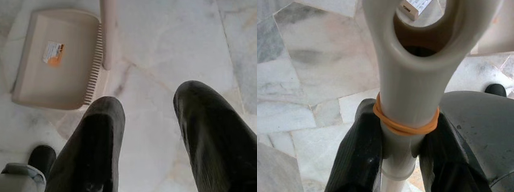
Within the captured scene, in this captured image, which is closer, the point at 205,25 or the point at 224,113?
the point at 224,113

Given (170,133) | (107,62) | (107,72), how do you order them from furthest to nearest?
(170,133), (107,72), (107,62)

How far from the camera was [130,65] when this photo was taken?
0.679m

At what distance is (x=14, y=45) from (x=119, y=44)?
28.1cm

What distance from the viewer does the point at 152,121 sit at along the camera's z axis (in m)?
0.681

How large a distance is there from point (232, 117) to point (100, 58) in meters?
0.519

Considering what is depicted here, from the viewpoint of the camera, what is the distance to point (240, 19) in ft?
2.436

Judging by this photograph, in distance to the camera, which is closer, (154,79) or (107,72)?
(107,72)

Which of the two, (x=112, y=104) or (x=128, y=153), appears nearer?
(x=112, y=104)

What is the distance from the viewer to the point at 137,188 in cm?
65.9

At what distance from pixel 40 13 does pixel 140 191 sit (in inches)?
21.39

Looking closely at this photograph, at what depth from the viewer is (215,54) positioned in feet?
2.376

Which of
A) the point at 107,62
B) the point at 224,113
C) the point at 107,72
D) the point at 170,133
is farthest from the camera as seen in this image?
the point at 170,133

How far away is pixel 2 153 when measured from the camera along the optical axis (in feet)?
2.019

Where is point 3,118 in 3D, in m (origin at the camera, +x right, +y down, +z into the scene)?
(-0.323, 0.058, 0.618)

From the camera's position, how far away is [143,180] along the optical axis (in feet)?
2.174

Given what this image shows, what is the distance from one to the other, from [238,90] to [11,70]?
639 millimetres

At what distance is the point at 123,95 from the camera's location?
0.670 m

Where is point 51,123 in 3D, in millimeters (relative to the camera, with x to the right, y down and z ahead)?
(-202, 73, 635)

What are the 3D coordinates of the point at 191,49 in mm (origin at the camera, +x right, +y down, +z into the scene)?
(182, -134, 712)

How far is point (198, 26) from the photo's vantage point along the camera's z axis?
718 mm

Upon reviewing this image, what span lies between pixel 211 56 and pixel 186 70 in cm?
8.8

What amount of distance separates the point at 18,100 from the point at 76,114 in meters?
0.153
